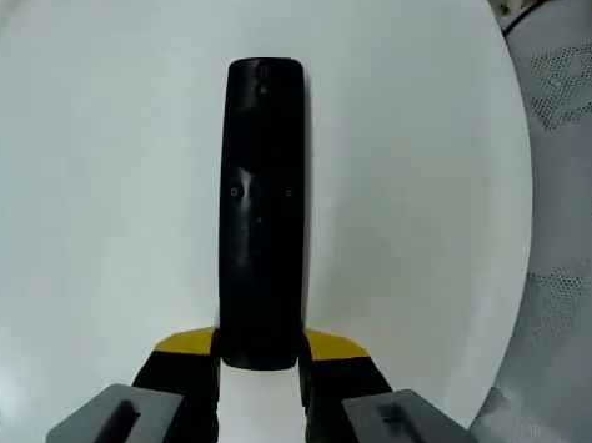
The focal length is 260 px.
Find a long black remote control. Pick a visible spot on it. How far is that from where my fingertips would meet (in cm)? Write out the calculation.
Where the fingertips would meet: pixel (260, 300), depth ~ 12.4 cm
Long black remote control: pixel (260, 263), depth ~ 10.9 cm
Forward = object depth - fingertip depth = 10.9 - 12.4 = -1.5 cm
Right of the fingertips ~ 0.0 cm
Down from the fingertips ~ -2.3 cm
Total distance = sqrt(forward**2 + right**2 + down**2) = sqrt((-1.5)**2 + 0.0**2 + (-2.3)**2) = 2.7 cm
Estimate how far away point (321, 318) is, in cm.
12.5
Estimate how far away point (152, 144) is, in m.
0.132
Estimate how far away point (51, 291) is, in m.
0.130
